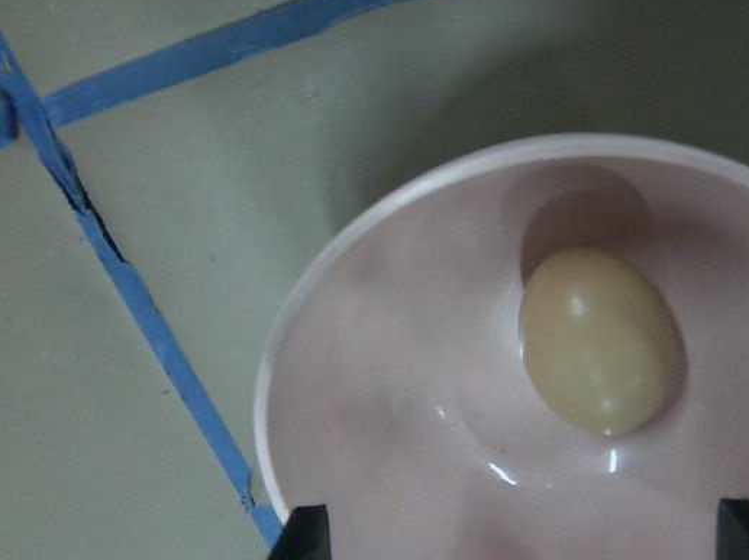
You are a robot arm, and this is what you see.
end effector lateral offset to the egg ... 0.024 meters right
the egg ahead of fingertips along the gripper's axis ... 0.026 meters
EE vertical move in image to aim at the egg ... up
